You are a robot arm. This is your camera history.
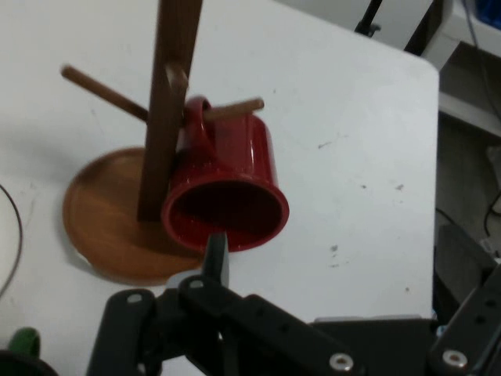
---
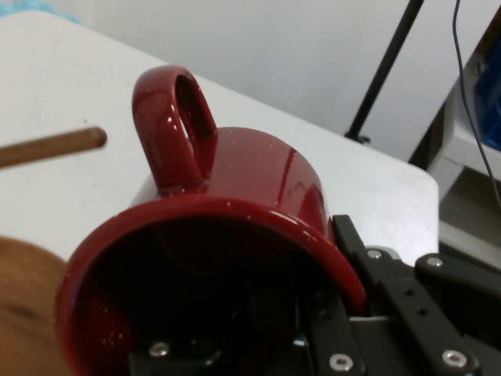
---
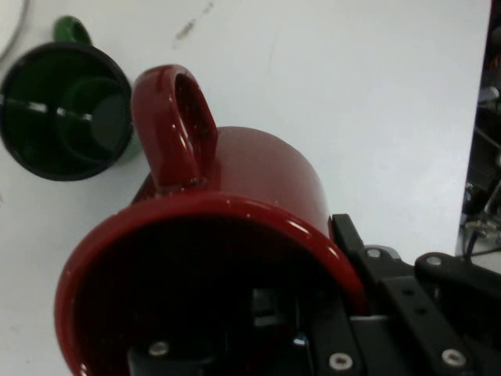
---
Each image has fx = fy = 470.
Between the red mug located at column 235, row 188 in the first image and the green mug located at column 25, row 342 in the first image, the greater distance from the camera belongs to the red mug.
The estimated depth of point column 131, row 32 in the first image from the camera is 602mm.
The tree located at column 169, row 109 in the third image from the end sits 318mm from the camera.
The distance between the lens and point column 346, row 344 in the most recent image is 101mm.
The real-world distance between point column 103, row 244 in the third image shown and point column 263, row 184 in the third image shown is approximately 48mm.
